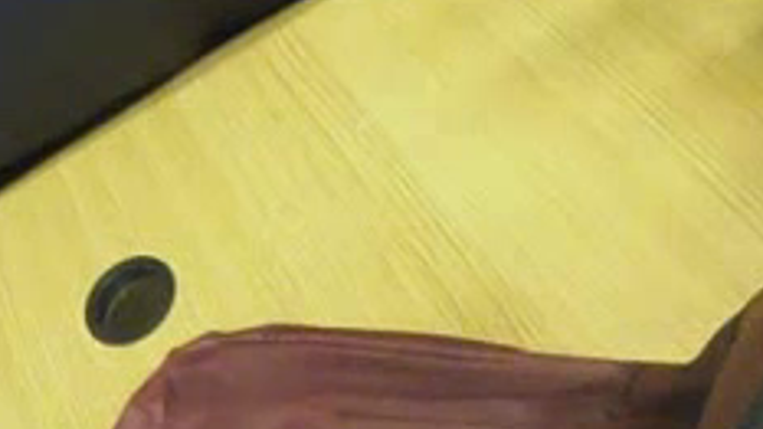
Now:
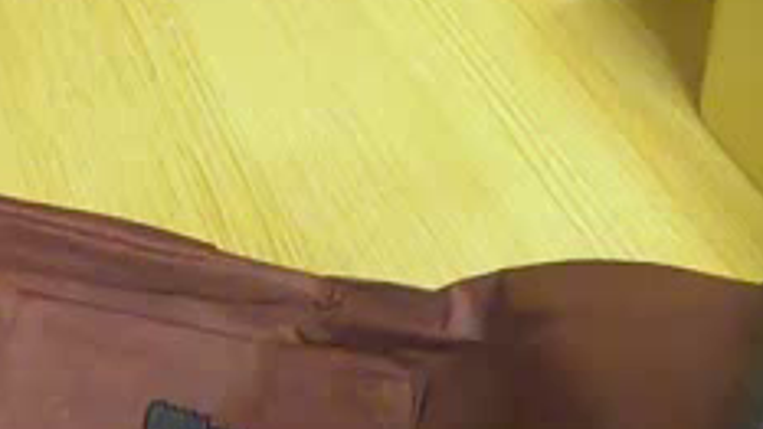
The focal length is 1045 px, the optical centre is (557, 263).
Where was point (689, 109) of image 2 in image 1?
out of view
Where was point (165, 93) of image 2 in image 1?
[375, 188]
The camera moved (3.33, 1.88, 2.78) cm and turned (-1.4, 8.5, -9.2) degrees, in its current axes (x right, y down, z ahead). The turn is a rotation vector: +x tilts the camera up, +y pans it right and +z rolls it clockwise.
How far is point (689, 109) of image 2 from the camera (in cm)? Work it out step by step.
In image 1: out of view, so can't triangulate
Depth by eye ≈ 51.3 cm
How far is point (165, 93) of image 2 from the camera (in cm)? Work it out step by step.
In image 1: (375, 188)
Lens distortion: too large to triangulate
Depth by eye ≈ 50.7 cm
